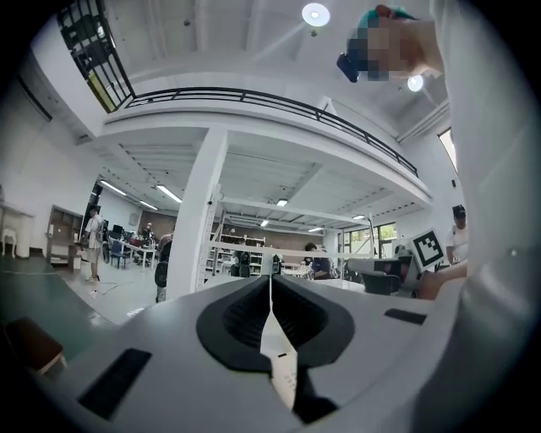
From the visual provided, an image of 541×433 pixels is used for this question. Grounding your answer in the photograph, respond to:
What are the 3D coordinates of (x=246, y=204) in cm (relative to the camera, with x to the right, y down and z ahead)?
(-22.2, -10.3, 121.4)

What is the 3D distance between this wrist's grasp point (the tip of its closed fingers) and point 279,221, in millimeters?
1763

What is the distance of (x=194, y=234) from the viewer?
938 mm

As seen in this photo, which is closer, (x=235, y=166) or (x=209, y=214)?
(x=209, y=214)

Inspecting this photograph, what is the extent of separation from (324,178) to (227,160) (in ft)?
6.302

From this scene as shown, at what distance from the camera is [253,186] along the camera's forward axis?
307.9cm

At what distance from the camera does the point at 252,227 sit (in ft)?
18.412

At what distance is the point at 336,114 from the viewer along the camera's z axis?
252.0 cm

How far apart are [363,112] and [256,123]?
3594 mm

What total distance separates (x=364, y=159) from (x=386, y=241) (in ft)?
13.752

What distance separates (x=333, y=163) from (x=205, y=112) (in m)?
1.830

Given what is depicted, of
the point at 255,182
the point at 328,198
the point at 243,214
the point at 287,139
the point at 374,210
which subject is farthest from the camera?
the point at 374,210

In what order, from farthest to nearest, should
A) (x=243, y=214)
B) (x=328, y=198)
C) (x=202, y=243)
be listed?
(x=328, y=198) > (x=243, y=214) > (x=202, y=243)

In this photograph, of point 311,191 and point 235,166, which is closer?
point 235,166

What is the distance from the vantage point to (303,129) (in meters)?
1.459

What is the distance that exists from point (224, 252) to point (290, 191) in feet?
14.633

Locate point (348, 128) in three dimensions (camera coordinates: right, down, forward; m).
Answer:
(1.592, -1.733, 2.042)

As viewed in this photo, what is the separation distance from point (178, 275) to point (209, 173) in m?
0.908

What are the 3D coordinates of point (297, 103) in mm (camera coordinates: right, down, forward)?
(509, -2056, 1889)

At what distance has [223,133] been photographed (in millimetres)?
1220

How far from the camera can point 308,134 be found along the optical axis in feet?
4.780

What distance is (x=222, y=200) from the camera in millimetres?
1153

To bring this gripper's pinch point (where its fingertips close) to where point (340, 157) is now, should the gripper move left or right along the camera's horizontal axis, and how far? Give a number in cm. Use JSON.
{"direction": "right", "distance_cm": 93.0}

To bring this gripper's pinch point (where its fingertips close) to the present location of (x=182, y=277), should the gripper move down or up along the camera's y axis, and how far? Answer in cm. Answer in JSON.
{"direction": "down", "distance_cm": 44.6}

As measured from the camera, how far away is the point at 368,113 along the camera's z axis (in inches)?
100.17

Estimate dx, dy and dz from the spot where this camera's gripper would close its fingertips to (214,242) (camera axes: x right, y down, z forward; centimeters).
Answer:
(-49.2, 18.7, 94.8)

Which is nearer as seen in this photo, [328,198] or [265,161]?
[265,161]
